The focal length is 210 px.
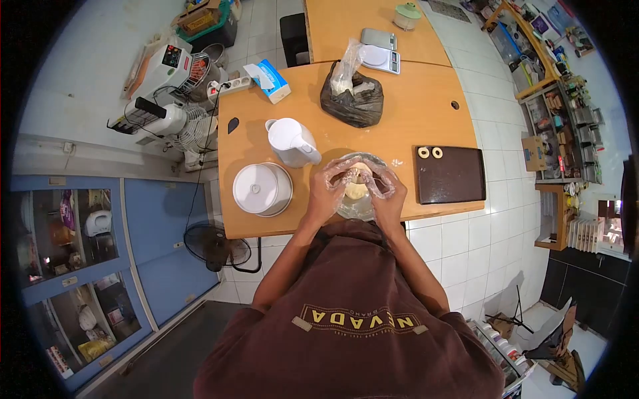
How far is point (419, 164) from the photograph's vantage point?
75.4 cm

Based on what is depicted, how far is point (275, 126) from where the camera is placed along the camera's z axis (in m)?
0.58

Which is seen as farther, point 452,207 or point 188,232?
point 188,232

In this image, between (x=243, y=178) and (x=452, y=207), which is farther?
(x=452, y=207)

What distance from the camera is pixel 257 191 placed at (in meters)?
0.67

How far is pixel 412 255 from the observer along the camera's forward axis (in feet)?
1.26

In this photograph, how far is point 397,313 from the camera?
24.4 centimetres

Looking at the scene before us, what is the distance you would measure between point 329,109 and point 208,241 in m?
1.13

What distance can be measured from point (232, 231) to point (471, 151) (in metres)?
1.11

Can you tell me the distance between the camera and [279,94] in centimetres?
73.7

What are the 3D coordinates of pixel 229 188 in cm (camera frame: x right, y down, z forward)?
(-39.0, -7.6, 78.8)

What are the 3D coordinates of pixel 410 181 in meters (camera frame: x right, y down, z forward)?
(0.345, -0.102, 0.762)

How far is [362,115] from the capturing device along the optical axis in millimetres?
690

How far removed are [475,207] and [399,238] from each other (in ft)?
2.12

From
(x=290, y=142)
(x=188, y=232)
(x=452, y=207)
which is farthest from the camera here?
(x=188, y=232)

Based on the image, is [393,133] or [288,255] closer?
[288,255]

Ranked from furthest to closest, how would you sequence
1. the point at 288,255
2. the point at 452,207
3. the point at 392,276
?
the point at 452,207 > the point at 288,255 > the point at 392,276

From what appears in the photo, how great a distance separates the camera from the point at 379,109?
26.68 inches

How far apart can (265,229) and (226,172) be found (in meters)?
0.30

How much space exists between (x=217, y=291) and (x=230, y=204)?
3.833 ft

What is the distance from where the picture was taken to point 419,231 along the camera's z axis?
4.885ft

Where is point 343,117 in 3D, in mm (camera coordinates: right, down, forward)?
(76, -350, 748)

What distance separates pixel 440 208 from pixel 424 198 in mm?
88
